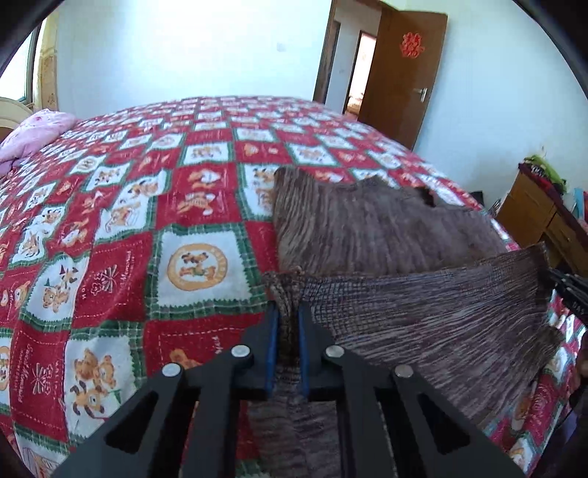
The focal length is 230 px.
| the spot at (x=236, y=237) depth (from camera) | 20.6 cm. |
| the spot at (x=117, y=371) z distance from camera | 10.1 cm. |
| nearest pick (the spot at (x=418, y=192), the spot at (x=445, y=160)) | The spot at (x=418, y=192). |
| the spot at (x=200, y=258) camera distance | 18.1 cm. |
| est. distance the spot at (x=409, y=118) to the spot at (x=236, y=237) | 245.6 cm. |
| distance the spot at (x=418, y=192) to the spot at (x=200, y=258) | 35.1 cm. |
